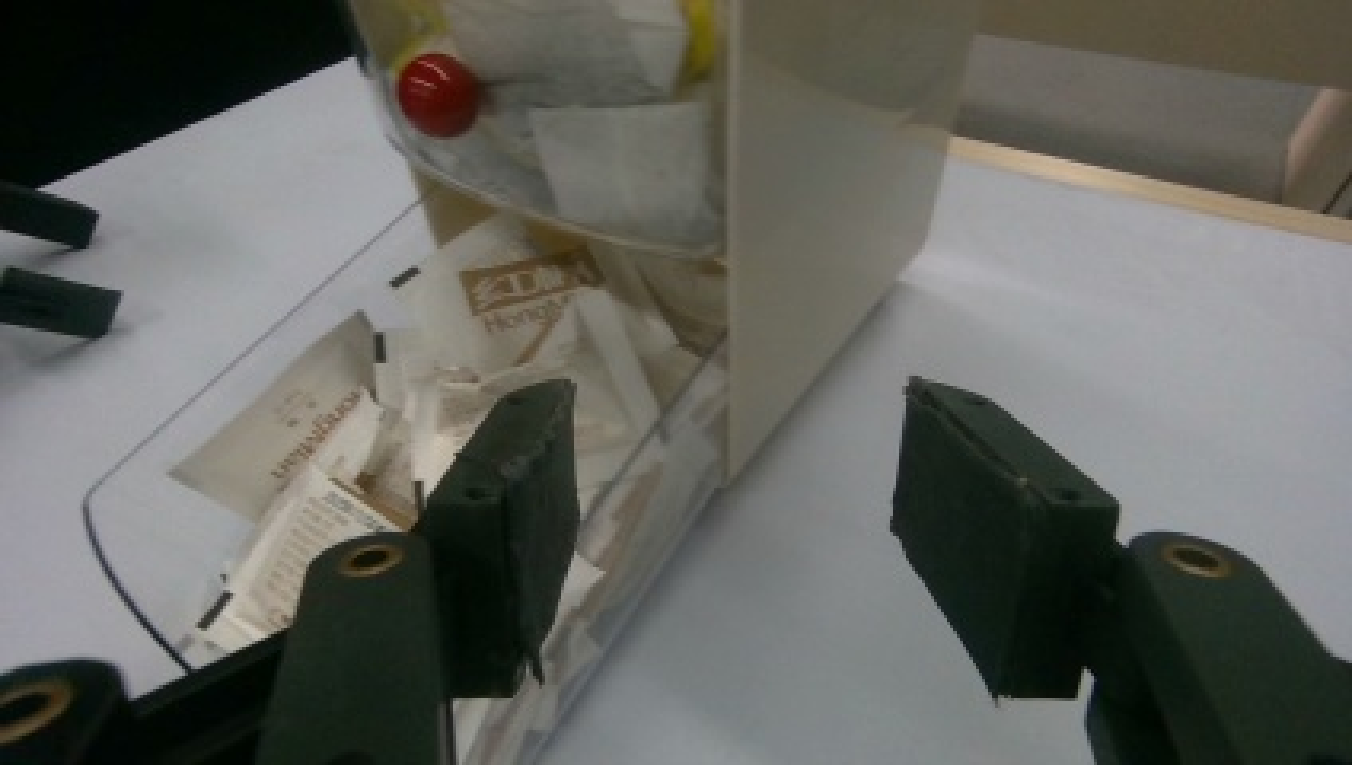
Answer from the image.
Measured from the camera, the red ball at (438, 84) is 14.3 cm away.
